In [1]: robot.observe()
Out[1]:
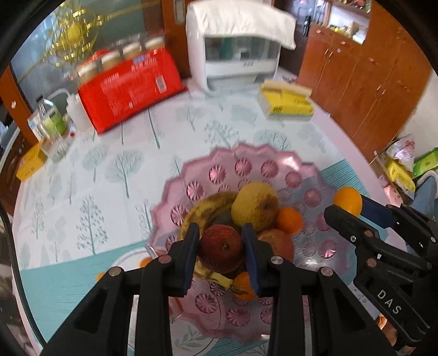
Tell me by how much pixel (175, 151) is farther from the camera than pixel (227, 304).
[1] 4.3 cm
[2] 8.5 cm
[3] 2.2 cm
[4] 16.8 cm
4

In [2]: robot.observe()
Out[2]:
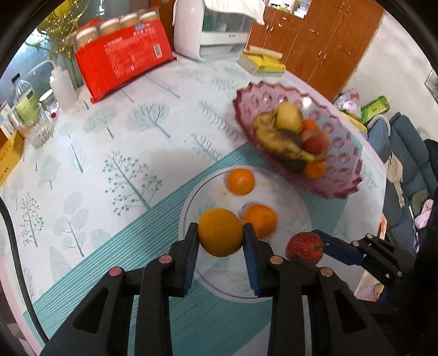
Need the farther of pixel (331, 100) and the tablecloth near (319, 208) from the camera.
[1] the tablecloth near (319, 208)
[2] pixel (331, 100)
2

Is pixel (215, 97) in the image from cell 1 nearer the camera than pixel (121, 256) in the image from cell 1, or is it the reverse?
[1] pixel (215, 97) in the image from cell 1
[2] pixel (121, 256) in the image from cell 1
2

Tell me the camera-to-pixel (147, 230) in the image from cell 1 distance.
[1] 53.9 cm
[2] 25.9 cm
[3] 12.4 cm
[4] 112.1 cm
2

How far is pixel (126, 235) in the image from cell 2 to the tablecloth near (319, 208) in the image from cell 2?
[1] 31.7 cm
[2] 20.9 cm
1

